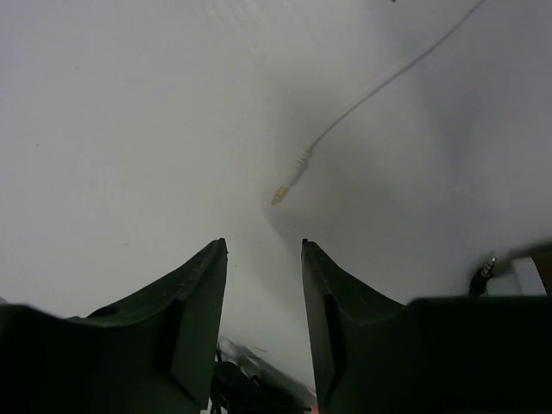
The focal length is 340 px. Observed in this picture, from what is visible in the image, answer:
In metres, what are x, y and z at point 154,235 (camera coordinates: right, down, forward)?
(-0.086, 0.020, 0.233)

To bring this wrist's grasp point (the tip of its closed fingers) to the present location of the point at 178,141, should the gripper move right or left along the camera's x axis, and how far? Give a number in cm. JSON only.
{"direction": "left", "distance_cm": 4.8}

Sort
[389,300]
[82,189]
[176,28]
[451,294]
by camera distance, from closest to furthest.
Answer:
[389,300], [176,28], [451,294], [82,189]

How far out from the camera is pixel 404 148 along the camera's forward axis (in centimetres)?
15.3

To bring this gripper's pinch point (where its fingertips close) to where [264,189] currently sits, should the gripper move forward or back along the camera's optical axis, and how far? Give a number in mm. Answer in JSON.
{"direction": "forward", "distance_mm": 38}

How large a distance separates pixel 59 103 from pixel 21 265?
0.197m

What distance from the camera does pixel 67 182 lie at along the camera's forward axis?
22.5 centimetres

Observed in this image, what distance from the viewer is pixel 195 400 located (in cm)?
9.2

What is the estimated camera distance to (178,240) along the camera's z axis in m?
0.230

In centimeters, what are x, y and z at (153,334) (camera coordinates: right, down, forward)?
(-2.4, 2.4, 6.3)

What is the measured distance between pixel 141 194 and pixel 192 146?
0.057 meters

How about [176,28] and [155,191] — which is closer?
[176,28]

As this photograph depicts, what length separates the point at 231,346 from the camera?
29.2 cm

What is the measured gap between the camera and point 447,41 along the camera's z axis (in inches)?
4.94

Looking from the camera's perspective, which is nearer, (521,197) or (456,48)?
(456,48)

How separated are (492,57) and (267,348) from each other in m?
0.251

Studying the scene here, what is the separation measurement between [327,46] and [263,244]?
0.393 feet

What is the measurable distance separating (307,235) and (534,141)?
0.116 meters

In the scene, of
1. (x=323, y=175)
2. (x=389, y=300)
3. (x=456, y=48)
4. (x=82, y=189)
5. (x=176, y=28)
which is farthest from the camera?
(x=82, y=189)

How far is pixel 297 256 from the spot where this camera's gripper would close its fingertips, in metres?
0.065

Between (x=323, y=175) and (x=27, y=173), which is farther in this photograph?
(x=27, y=173)

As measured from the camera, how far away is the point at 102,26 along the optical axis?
0.156 metres

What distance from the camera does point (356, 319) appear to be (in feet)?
0.201

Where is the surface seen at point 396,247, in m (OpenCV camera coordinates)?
(0.065, 0.022, 0.187)

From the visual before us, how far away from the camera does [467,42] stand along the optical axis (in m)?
0.124

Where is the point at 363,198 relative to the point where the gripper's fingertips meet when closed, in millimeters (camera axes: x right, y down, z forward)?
(50, -23, 25)

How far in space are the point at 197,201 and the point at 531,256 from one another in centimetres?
17.9
